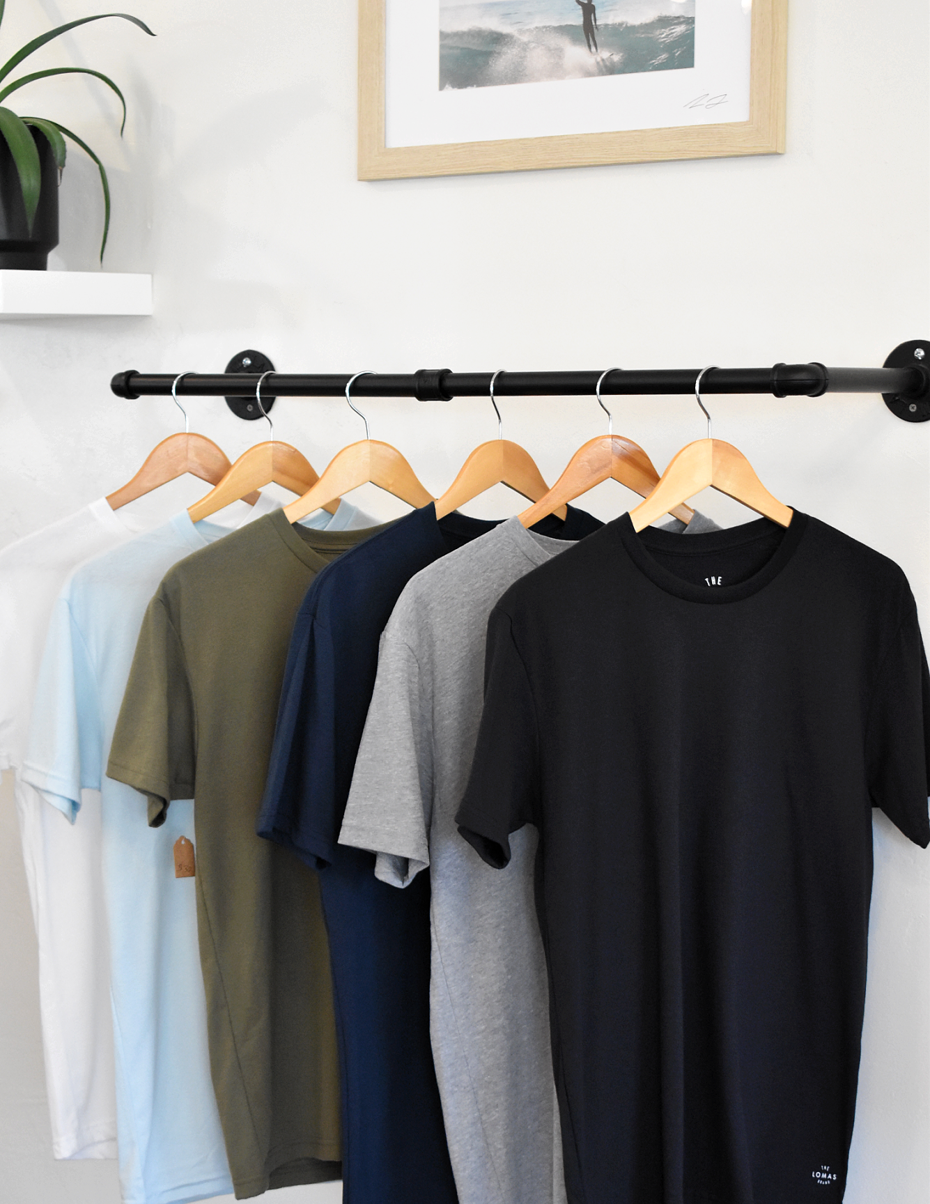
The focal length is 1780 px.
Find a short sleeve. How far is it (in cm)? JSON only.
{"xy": [502, 750], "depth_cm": 152.7}
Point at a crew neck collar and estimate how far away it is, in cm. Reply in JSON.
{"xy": [704, 547], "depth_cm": 162.5}
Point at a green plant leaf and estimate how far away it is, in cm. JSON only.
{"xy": [101, 181], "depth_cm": 210.1}
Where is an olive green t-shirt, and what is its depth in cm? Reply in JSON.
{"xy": [242, 871], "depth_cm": 168.0}
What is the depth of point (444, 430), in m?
1.988
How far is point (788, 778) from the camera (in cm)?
158.4
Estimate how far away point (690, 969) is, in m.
1.577
